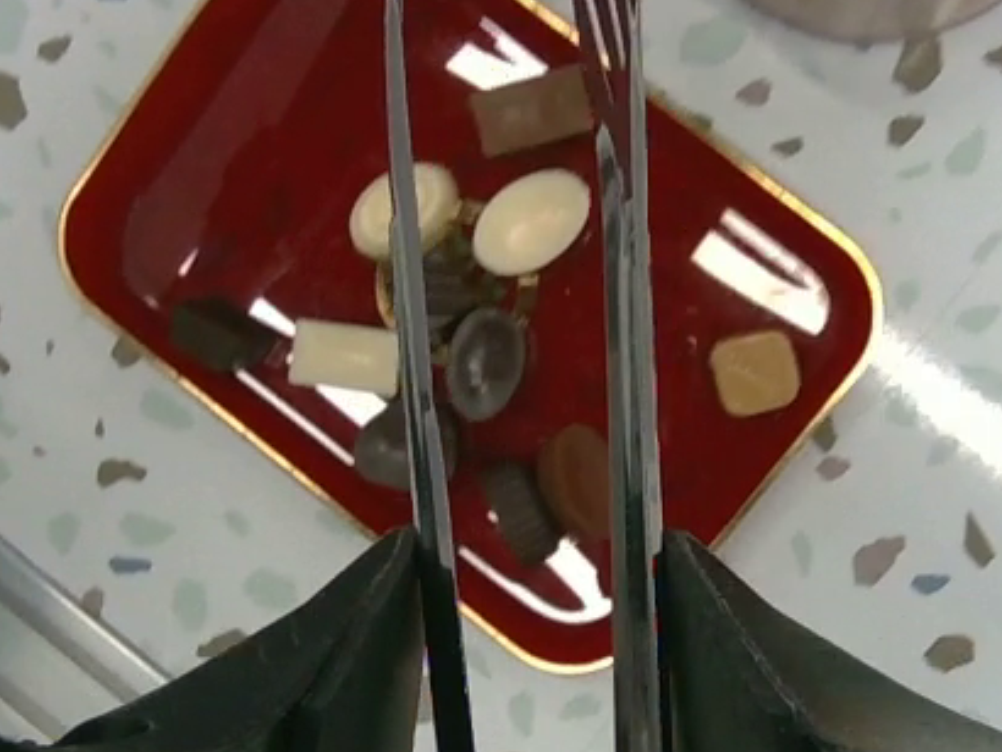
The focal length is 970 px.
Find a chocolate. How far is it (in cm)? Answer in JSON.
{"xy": [538, 111], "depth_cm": 30.1}
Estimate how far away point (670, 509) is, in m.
0.320
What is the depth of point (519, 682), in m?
0.333
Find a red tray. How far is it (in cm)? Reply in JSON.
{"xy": [223, 184], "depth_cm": 33.0}
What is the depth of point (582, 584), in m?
0.324
